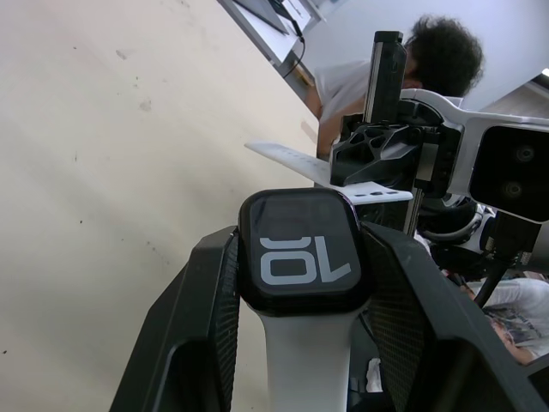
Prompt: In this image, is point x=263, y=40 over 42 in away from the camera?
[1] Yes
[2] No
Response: [2]

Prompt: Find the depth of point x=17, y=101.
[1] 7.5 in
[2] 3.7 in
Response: [1]

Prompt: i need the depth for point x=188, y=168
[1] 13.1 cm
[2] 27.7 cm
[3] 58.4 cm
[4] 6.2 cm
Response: [2]

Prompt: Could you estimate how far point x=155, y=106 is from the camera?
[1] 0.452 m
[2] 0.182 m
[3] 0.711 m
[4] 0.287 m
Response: [4]

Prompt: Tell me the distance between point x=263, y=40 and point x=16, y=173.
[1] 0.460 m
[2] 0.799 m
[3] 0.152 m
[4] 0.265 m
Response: [2]

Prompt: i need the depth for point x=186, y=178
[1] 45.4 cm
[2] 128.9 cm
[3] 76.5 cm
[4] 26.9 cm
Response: [4]

